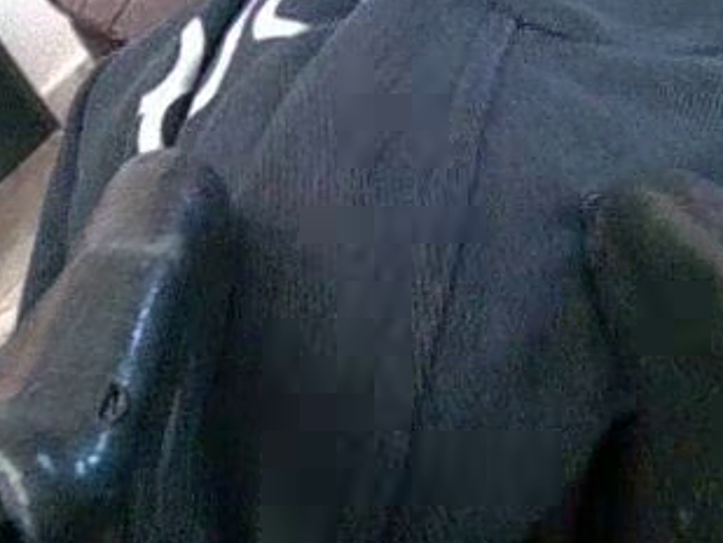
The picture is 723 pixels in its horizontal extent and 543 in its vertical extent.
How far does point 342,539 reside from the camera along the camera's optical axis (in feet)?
0.300

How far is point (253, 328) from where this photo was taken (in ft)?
0.326

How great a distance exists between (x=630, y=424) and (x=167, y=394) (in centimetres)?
4.7

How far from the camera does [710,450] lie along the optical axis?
7.4 centimetres

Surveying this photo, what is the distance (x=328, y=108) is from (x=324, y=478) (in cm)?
4.2

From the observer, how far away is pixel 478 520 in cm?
9.0

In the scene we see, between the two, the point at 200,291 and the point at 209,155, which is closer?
the point at 200,291

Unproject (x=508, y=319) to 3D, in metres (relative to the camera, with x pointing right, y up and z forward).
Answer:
(0.015, -0.005, 0.095)

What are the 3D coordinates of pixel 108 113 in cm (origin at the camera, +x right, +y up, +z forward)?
(-4.6, 2.9, 16.7)

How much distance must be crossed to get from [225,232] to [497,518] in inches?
1.51

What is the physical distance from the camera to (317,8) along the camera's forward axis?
0.465ft

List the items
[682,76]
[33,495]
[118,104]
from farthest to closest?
[118,104] → [682,76] → [33,495]

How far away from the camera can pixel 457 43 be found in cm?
11.4

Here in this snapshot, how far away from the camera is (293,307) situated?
99mm

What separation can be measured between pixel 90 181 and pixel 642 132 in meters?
0.098

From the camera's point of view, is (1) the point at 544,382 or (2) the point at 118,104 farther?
(2) the point at 118,104

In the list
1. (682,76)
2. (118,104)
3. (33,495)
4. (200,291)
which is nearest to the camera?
(33,495)

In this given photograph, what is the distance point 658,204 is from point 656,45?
0.040 metres

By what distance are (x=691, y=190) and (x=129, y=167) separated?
0.055 meters

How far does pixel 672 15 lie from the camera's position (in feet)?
0.396

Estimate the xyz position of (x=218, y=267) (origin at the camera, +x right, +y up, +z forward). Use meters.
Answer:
(-0.014, 0.000, 0.093)

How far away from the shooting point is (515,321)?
9.5 cm

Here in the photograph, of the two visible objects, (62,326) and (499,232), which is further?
(499,232)
